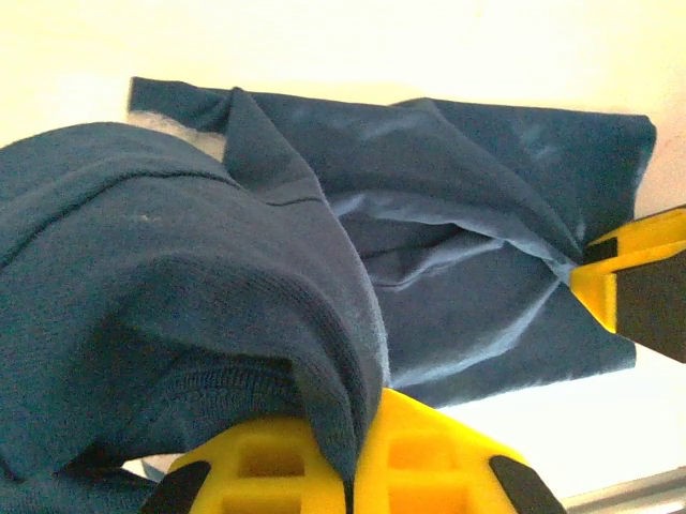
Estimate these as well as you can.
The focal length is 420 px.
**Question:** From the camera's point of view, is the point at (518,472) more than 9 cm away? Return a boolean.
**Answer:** false

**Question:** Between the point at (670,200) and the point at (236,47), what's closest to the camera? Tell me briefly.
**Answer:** The point at (236,47) is the nearer one.

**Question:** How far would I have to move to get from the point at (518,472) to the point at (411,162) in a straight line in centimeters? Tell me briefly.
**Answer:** Just about 20.5 cm.

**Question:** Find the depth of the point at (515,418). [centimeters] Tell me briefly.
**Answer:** It's roughly 30.2 cm from the lens.

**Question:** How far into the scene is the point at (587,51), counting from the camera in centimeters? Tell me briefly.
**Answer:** Roughly 26.3 cm from the viewpoint.

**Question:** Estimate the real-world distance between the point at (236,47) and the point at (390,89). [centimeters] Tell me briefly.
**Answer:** That's roughly 8.7 cm.

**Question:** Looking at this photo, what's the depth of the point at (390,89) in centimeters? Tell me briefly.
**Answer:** About 24.2 cm from the camera.

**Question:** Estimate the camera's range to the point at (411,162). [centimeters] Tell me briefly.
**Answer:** It's 24.5 cm away.

